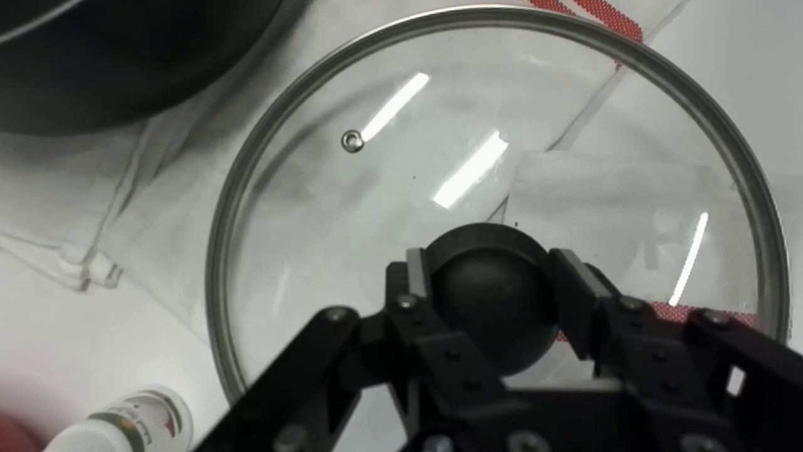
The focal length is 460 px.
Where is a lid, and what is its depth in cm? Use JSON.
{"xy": [444, 129], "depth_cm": 24.9}
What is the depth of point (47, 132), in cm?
21.2
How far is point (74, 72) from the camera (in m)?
0.168
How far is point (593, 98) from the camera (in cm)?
25.0
